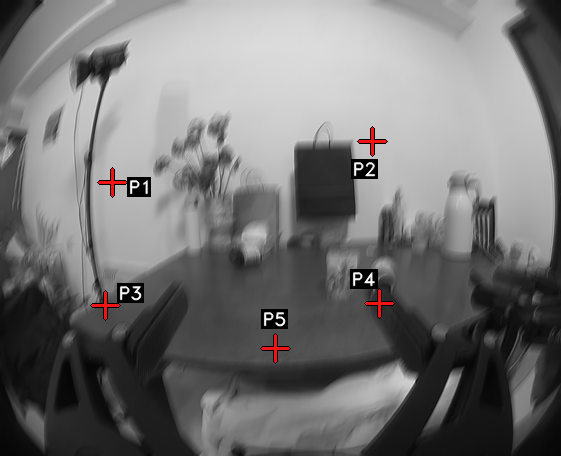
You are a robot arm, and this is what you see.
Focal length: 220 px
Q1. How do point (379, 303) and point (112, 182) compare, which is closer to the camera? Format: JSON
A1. {"answer": "point (379, 303)"}

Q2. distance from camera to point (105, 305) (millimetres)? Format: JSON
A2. {"answer_mm": 328}

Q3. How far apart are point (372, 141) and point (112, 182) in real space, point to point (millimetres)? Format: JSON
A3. {"answer_mm": 1482}

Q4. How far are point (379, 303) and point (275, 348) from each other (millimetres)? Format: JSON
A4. {"answer_mm": 221}

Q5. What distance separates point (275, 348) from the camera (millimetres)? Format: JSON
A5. {"answer_mm": 265}

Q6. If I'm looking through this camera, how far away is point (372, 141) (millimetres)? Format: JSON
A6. {"answer_mm": 973}

